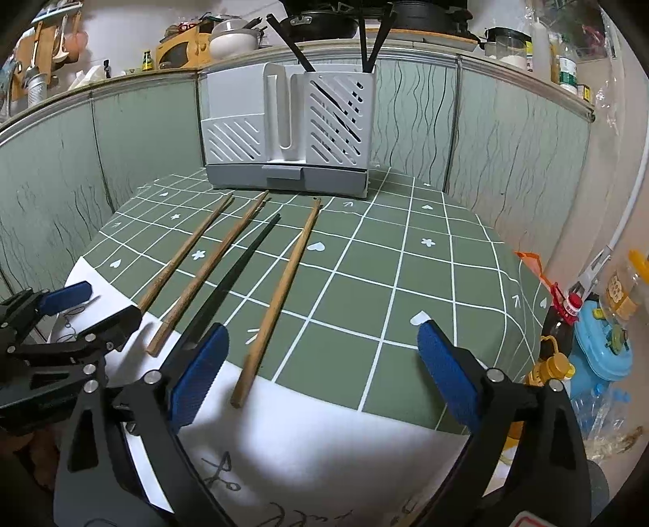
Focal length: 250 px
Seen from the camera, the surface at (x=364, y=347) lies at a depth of 14.0 centimeters.
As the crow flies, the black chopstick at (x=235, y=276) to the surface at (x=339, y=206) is 15.4 centimeters.
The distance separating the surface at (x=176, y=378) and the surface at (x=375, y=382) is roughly 9.8 centimeters.
